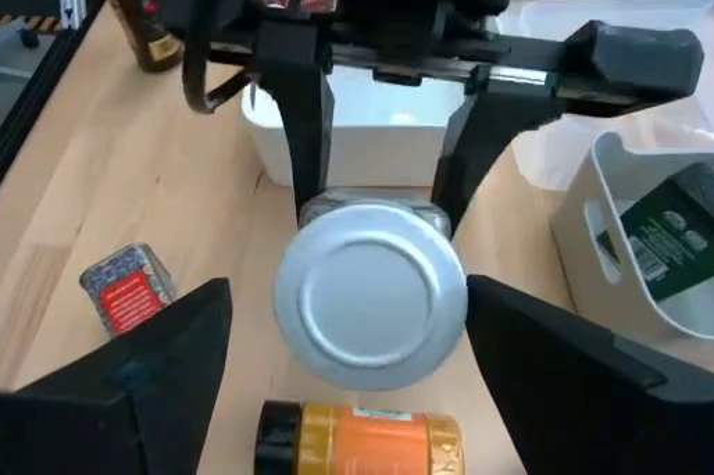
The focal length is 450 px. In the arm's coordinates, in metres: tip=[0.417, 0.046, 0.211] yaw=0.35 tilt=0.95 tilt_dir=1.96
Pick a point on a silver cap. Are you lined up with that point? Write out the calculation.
Silver cap: pixel (370, 297)
Going straight down, the gripper lands at: (342, 300)
Error right in the picture ≈ 0.006 m
Error up in the picture ≈ -0.004 m
Picture right, in the arm's axes = (cos(yaw), sin(yaw)) = (cos(0.35), sin(0.35)) = (0.939, 0.343)
Picture up, in the arm's axes = (-sin(yaw), cos(yaw)) = (-0.343, 0.939)
Move = error right * picture right + error up * picture up = 0.006 * (0.939, 0.343) + (-0.004) * (-0.343, 0.939) = (0.007, -0.002) m
New position = tip + move = (0.417, 0.046) + (0.007, -0.002) = (0.424, 0.044) m
Distance to move = sqrt(0.007^2 + (-0.002)^2) = 0.007 m
Lined up (within 0.02 m)? 0.007 < 0.02, so yes
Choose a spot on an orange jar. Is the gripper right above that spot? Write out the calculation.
Orange jar: pixel (363, 440)
Going straight down, the gripper lands at: (342, 300)
Error right in the picture ≈ 0.015 m
Error up in the picture ≈ -0.009 m
Picture right, in the arm's axes = (cos(yaw), sin(yaw)) = (cos(0.35), sin(0.35)) = (0.939, 0.343)
Picture up, in the arm's axes = (-sin(yaw), cos(yaw)) = (-0.343, 0.939)
Move = error right * picture right + error up * picture up = 0.015 * (0.939, 0.343) + (-0.009) * (-0.343, 0.939) = (0.017, -0.003) m
New position = tip + move = (0.417, 0.046) + (0.017, -0.003) = (0.434, 0.043) m
Distance to move = sqrt(0.017^2 + (-0.003)^2) = 0.017 m
Lined up (within 0.02 m)? 0.017 < 0.02, so yes
